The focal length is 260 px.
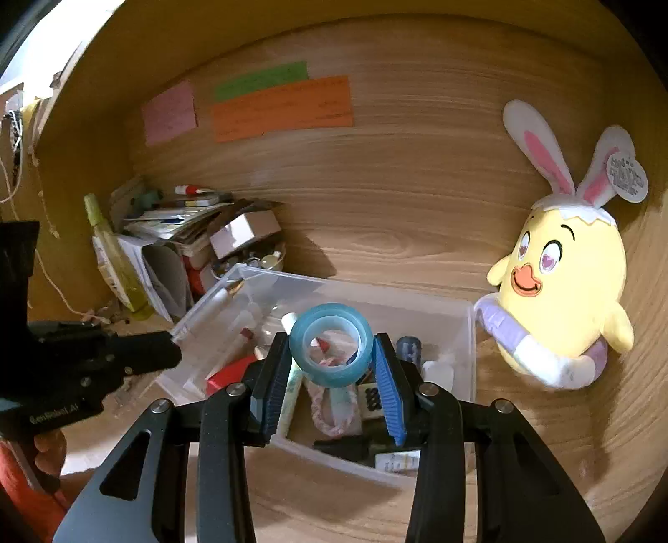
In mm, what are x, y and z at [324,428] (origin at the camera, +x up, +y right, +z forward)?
(-122, -4, 182)

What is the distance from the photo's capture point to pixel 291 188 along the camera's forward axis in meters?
0.331

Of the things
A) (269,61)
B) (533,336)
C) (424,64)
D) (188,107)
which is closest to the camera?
(533,336)

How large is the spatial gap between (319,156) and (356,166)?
0.156 feet

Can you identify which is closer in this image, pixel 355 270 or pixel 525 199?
pixel 525 199

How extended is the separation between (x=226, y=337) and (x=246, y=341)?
26mm

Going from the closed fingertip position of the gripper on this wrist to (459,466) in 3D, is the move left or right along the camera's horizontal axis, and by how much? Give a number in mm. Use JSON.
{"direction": "right", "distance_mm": 30}

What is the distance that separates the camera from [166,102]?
0.290m

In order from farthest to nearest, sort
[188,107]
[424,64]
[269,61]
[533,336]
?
[188,107], [269,61], [424,64], [533,336]

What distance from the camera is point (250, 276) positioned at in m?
0.290

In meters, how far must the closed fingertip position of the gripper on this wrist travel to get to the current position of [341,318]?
0.018

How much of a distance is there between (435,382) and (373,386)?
0.055 metres

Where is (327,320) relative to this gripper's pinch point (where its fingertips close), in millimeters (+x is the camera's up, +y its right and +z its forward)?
(15, -2, -3)

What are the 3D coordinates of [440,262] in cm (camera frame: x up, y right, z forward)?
(2.0, 14.7, 32.0)

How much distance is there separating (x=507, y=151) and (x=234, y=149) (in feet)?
1.150

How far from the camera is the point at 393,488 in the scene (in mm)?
150

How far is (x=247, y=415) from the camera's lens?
0.070 meters

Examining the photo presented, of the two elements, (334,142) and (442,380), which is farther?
(334,142)

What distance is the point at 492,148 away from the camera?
0.214 m

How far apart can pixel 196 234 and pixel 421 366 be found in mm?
310

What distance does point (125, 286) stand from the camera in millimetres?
304

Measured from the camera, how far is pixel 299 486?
0.522ft

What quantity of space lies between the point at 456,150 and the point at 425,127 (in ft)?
0.138

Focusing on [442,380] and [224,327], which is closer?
[442,380]

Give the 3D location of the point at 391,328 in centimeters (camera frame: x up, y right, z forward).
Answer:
(-5.3, 6.4, 25.8)

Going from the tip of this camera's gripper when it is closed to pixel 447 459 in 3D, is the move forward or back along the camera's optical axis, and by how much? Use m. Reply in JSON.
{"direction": "back", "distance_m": 0.083}

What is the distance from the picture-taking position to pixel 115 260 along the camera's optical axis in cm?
28.0
